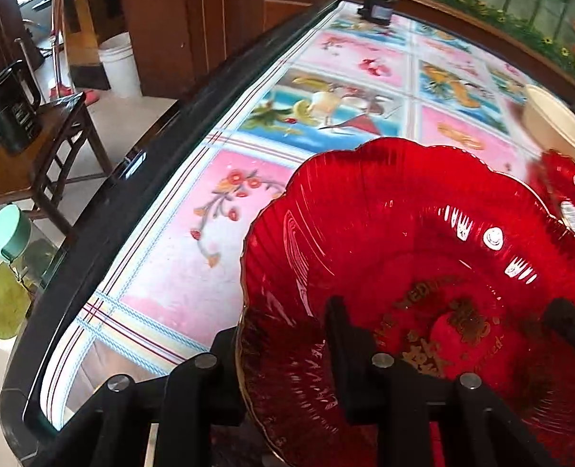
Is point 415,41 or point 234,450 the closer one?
point 234,450

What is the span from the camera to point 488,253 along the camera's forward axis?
0.16m

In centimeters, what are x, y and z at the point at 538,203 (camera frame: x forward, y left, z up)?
(14.0, -16.5, 1.9)

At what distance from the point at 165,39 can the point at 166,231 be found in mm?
1506

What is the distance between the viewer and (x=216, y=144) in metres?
0.21

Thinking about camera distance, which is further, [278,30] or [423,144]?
[278,30]

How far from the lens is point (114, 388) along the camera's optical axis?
2.48 inches

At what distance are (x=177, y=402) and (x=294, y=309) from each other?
67 millimetres

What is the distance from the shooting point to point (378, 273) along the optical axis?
14.8 centimetres

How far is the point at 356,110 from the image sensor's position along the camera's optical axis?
244 millimetres

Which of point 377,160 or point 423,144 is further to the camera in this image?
point 423,144

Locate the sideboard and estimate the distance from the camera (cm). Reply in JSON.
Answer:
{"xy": [193, 12], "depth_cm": 103.2}

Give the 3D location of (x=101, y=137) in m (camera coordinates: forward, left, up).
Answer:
(1.295, 1.009, 0.512)

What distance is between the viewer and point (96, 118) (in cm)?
138.8

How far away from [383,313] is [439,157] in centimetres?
10.4

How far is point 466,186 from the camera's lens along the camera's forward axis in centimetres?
16.2

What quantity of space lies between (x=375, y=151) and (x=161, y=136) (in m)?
0.16

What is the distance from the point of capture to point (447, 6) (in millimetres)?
818
